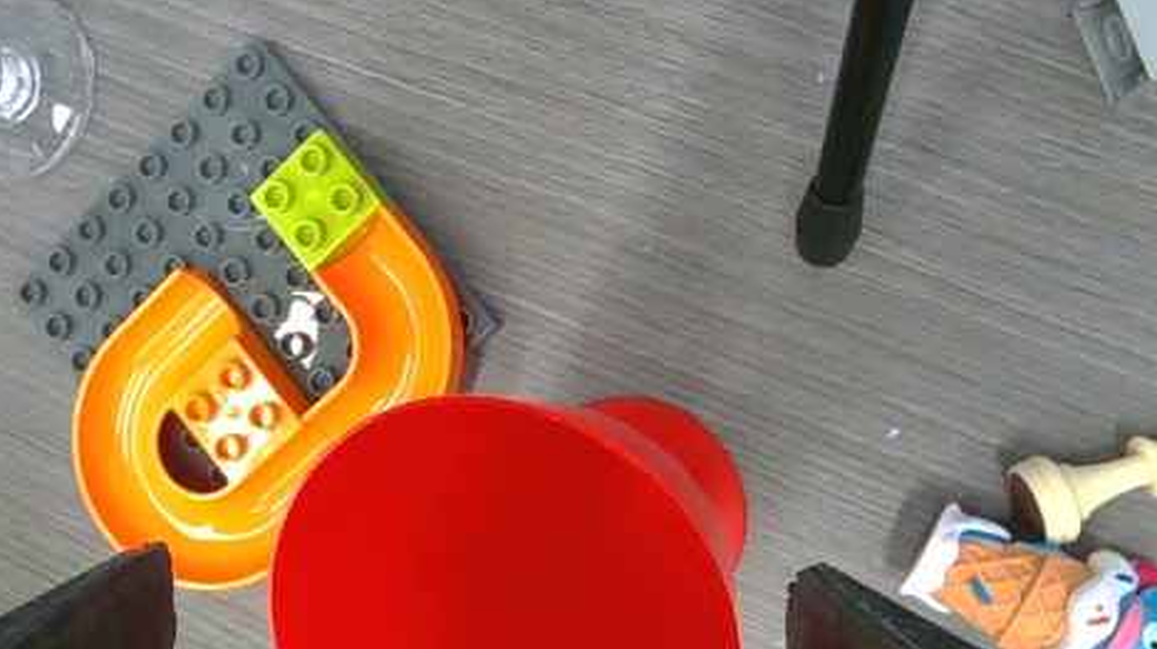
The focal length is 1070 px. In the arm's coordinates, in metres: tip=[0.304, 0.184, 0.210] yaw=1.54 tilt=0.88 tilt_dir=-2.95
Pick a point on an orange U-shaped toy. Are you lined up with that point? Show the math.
Orange U-shaped toy: pixel (182, 365)
Going straight down, the gripper lands at: (537, 544)
Error right in the picture ≈ -0.145 m
Error up in the picture ≈ 0.041 m
Picture right, in the arm's axes = (cos(yaw), sin(yaw)) = (cos(1.54), sin(1.54)) = (0.031, 1.000)
Picture up, in the arm's axes = (-sin(yaw), cos(yaw)) = (-1.000, 0.031)
Move = error right · picture right + error up · picture up = -0.145 · (0.031, 1.000) + 0.041 · (-1.000, 0.031) = (-0.045, -0.144) m
Target = tip + move = (0.304, 0.184) + (-0.045, -0.144) = (0.259, 0.040) m
Length of the move = √((-0.045)² + (-0.144)²) = 0.151 m
Lined up (within 0.02 m)? 0.151 ≥ 0.02, so no
